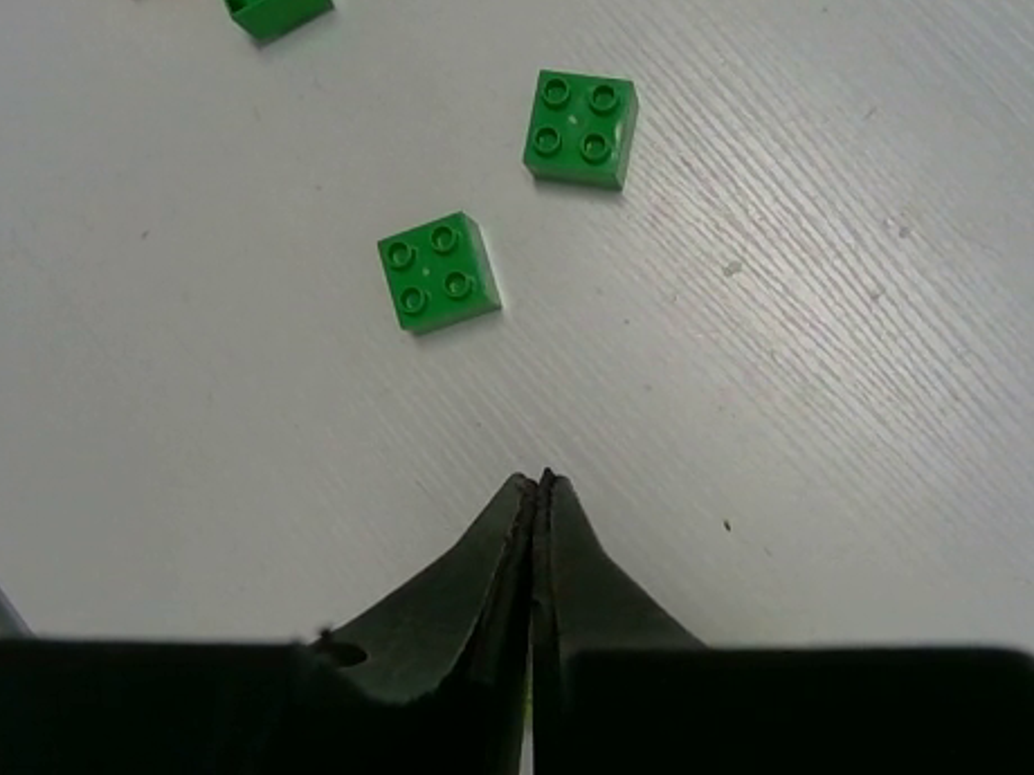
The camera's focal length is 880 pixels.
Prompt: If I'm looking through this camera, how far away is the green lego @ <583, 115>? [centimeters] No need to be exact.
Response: 29 centimeters

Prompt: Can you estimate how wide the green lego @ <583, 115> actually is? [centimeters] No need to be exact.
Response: 3 centimeters

